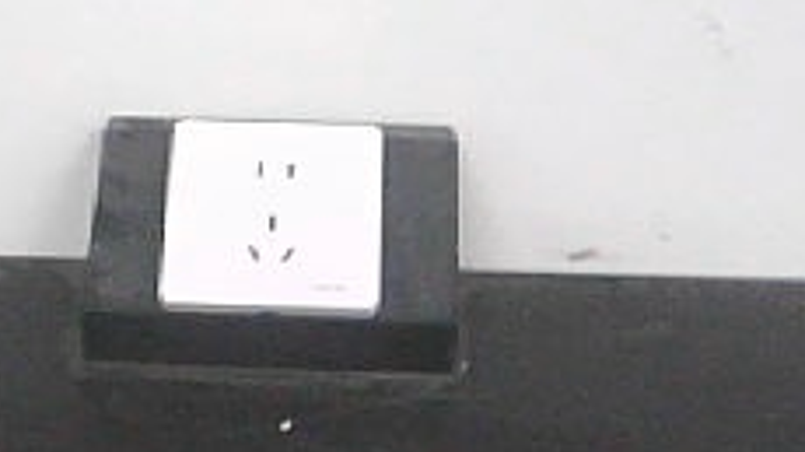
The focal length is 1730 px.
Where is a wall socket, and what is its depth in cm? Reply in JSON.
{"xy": [271, 226], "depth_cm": 68.3}
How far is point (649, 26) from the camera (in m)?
0.693
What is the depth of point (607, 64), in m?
0.701
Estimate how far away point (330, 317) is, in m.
0.666
